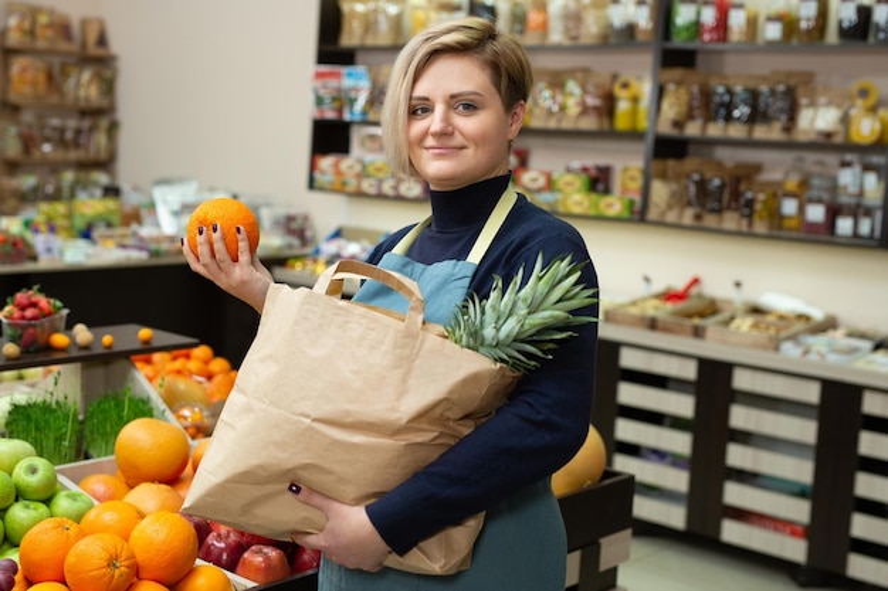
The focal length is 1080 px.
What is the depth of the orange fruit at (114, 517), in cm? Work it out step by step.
Edge pixels: (84, 515), (139, 522)
Actual size ≈ 9.7 cm
Size in the image = sqrt((139 - 84)^2 + (522 - 515)^2) = 55 px
Distance from the camera = focal length * actual size / size in the image = 1080 * 9.7 / 55 = 190.5 cm
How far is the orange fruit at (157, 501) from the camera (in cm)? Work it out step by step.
Edge pixels: (124, 501), (181, 495)
Actual size ≈ 11.1 cm
Size in the image = sqrt((181 - 124)^2 + (501 - 495)^2) = 57 px
Distance from the camera = focal length * actual size / size in the image = 1080 * 11.1 / 57 = 210.3 cm
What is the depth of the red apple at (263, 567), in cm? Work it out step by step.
Edge pixels: (235, 569), (290, 569)
Actual size ≈ 9.9 cm
Size in the image = 290 - 235 = 55 px
Distance from the camera = focal length * actual size / size in the image = 1080 * 9.9 / 55 = 194.4 cm
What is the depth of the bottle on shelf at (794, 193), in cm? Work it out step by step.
Edge pixels: (799, 156), (787, 230)
Actual size ≈ 29.5 cm
Size in the image = sqrt((799 - 787)^2 + (230 - 156)^2) = 75 px
Distance from the camera = focal length * actual size / size in the image = 1080 * 29.5 / 75 = 424.8 cm
